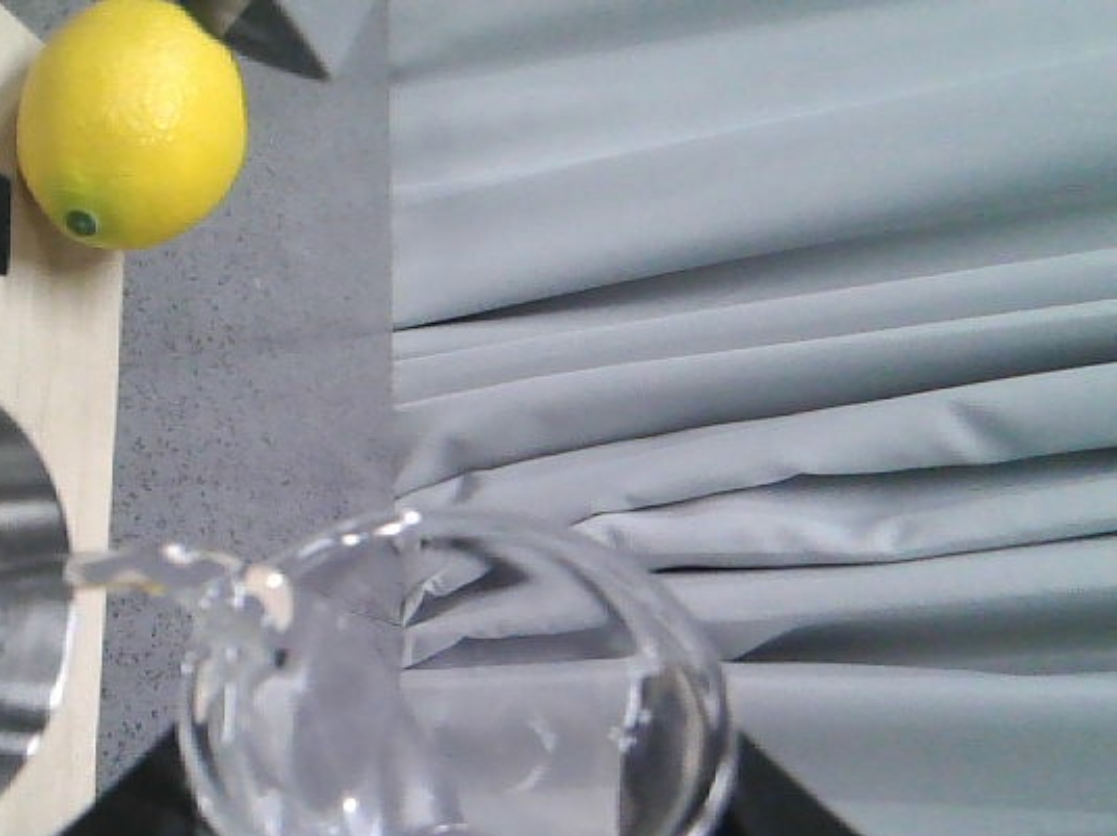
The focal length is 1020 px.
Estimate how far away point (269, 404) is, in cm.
51.0
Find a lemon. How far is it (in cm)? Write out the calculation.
Location: (130, 115)
Edge pixels: (17, 124), (246, 124)
Size in pixels = 246 - 17 = 229 px
True size ≈ 6.5 cm
Depth = focal length * true size / size in pixels = 1020 * 6.5 / 229 = 29.0 cm
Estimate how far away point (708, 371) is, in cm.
61.7
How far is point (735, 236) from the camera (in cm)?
65.5
